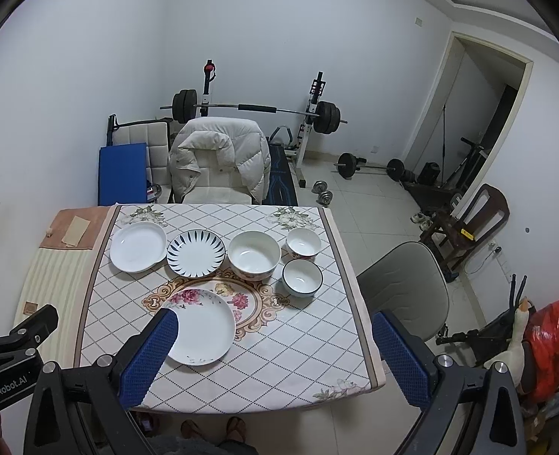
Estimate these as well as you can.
Going by depth from the camera, is the spot at pixel <209, 144> the nearer one relative to the spot at pixel <281, 228>? Reply YES or NO.
NO

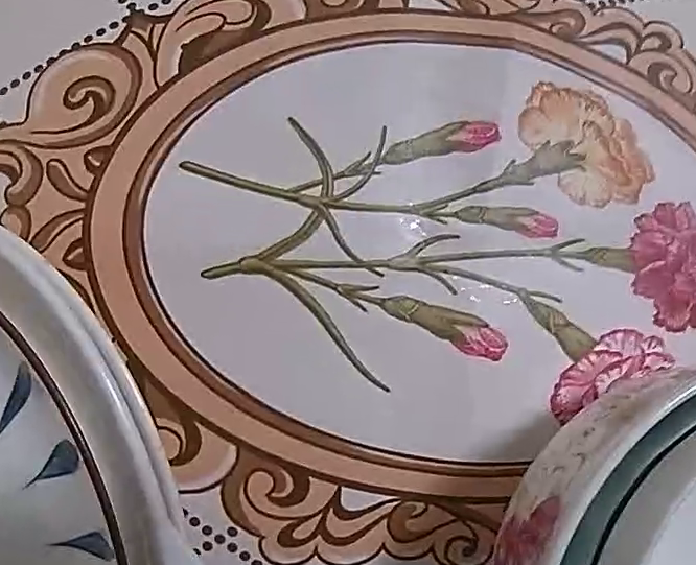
Going by depth from the camera, is the spot at pixel <538, 362> the nearer one relative to the spot at pixel <119, 392>? Reply YES or NO.
NO

